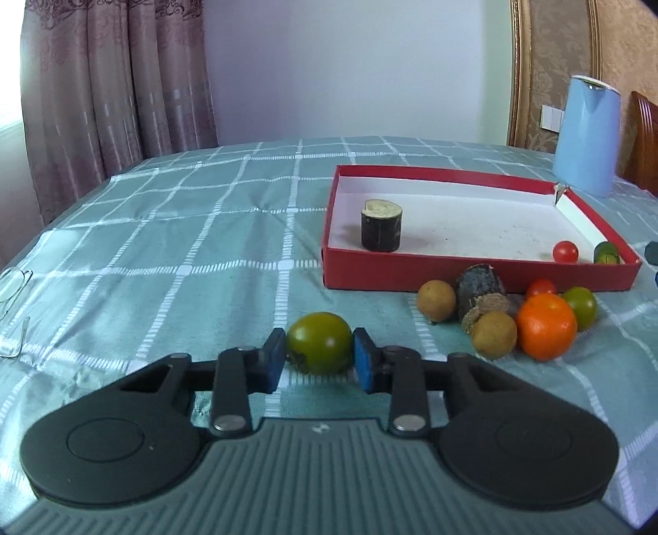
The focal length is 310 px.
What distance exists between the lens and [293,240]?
274 millimetres

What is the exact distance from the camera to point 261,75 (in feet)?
3.471

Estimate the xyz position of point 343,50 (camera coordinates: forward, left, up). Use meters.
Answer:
(0.947, -0.085, 0.786)

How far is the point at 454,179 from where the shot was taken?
0.340 metres

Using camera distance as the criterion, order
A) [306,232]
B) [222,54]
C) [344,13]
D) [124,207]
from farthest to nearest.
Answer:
[222,54] → [344,13] → [124,207] → [306,232]

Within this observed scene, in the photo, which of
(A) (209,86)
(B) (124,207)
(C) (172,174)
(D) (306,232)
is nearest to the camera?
(D) (306,232)

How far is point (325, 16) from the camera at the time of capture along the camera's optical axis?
34.60 inches

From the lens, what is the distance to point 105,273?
240mm

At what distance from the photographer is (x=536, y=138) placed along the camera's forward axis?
2.779ft

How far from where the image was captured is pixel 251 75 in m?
1.064

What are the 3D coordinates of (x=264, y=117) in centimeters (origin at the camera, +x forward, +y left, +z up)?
(115.9, 23.1, 59.3)

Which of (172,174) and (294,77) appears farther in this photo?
(294,77)

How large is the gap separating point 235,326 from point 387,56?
1.124 metres

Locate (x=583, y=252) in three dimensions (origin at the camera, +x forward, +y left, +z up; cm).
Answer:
(24.3, -28.8, 1.0)

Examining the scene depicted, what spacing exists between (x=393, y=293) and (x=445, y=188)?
199 mm

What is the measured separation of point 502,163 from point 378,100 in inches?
26.95

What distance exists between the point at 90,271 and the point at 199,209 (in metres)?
0.149

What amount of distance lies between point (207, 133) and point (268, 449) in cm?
139.2

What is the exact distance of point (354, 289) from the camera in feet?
0.701

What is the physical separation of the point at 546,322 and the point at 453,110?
1.093 meters

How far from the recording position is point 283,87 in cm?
107.5

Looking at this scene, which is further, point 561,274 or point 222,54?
point 222,54

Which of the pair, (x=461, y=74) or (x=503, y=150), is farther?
(x=461, y=74)
